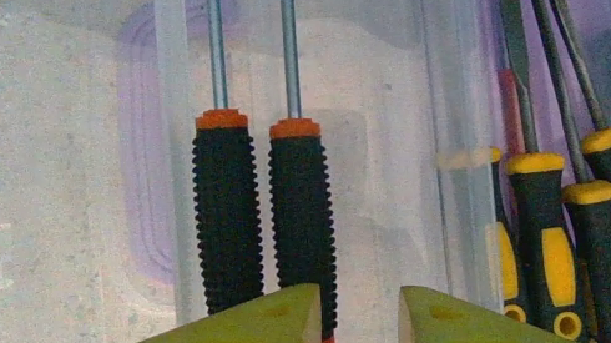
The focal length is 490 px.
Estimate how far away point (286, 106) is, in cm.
22.1
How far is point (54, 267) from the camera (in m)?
0.21
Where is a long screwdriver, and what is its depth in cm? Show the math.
Location: (298, 170)
Edge pixels: (271, 168), (326, 164)
Span in the image = √((326 - 271)² + (168 - 164)²) = 55 px
Actual span ≈ 1.2 cm
Distance from the camera = focal length × actual span / span in the image = 490 × 1.2 / 55 = 10.7 cm
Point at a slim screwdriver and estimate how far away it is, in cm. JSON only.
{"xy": [545, 252], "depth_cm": 14.1}
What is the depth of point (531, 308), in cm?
14.1
